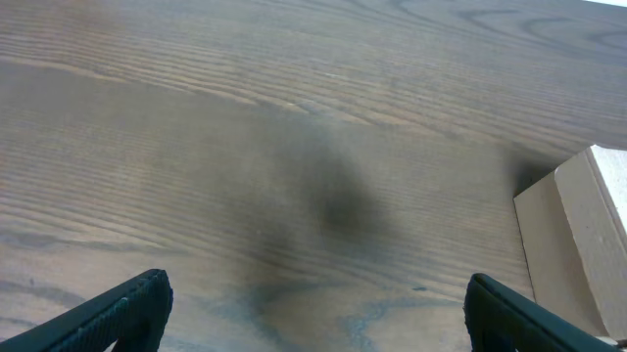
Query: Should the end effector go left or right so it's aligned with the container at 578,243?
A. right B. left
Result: A. right
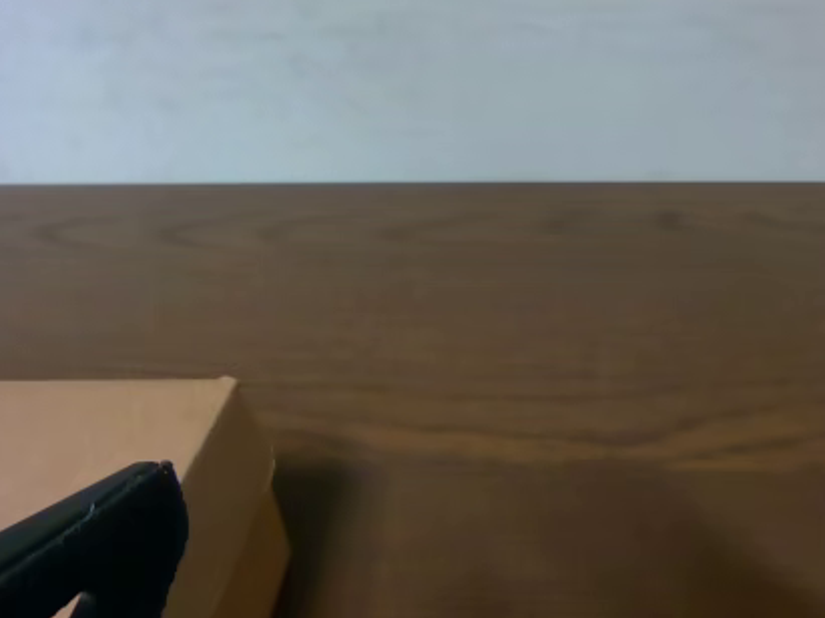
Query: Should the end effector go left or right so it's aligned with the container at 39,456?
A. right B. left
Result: B. left
